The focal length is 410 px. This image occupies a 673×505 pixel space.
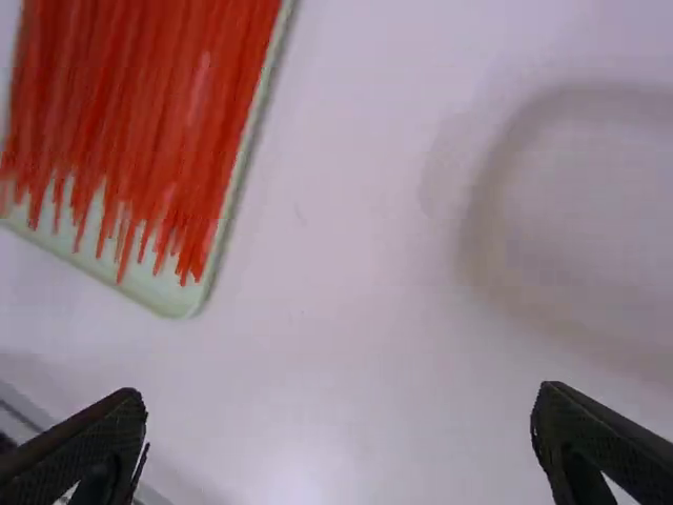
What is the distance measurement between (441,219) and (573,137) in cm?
8.7

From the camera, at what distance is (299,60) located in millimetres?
287

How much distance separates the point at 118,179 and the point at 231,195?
116mm

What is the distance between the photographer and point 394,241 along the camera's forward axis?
0.275 metres

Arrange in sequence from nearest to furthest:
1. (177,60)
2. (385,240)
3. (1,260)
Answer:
1. (385,240)
2. (177,60)
3. (1,260)

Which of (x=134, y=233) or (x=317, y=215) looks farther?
(x=134, y=233)

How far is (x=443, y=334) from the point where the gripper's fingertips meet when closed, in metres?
0.187

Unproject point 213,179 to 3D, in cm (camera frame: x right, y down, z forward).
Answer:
(-9.3, -5.9, 31.1)

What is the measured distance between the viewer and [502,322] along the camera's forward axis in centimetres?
25.5

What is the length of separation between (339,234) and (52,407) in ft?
1.148

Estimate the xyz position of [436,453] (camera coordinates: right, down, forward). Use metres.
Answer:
(0.067, 0.133, 0.277)

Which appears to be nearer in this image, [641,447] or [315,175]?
[641,447]

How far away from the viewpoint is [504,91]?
0.244m

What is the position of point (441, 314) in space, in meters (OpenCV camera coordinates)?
(0.067, 0.037, 0.268)

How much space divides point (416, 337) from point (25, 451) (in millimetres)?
235

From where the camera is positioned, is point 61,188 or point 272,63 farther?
point 61,188

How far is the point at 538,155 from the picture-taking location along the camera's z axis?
23.9 centimetres

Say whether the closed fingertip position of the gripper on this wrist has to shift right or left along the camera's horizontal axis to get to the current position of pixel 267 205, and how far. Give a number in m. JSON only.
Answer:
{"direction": "left", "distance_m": 0.053}

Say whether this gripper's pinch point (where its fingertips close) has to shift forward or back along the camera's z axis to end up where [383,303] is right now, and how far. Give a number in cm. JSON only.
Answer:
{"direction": "forward", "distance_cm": 18.6}

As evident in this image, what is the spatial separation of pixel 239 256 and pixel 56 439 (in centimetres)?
25.2

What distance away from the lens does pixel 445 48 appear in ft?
0.831

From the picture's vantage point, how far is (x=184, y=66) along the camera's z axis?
12.27 inches

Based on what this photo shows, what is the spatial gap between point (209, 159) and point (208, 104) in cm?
4.0

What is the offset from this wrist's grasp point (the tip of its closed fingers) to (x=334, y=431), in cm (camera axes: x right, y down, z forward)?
(-0.3, 9.3, 20.7)

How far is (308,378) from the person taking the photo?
12.04 inches

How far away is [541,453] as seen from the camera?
3.67 inches

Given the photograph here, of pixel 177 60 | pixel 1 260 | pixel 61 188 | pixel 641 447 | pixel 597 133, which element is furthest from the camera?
pixel 1 260
